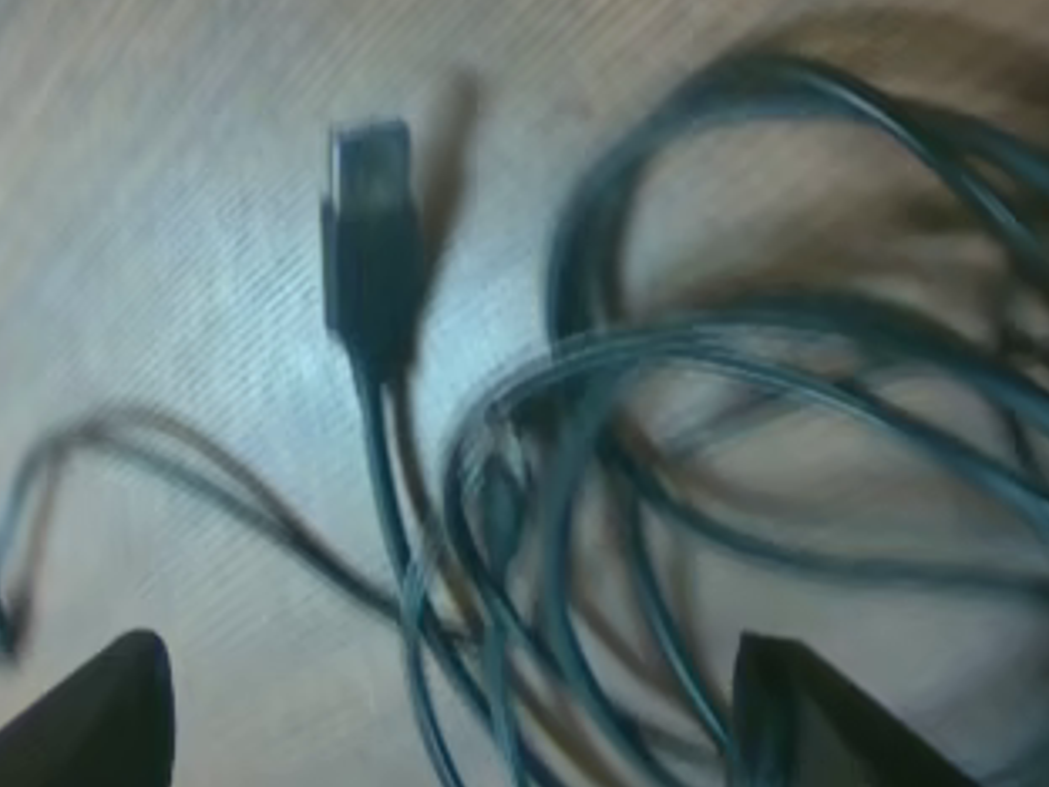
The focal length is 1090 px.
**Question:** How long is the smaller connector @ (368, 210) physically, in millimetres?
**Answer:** 45 mm

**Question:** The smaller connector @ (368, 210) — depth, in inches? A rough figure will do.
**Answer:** 7 in

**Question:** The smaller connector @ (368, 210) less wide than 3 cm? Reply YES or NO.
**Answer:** YES

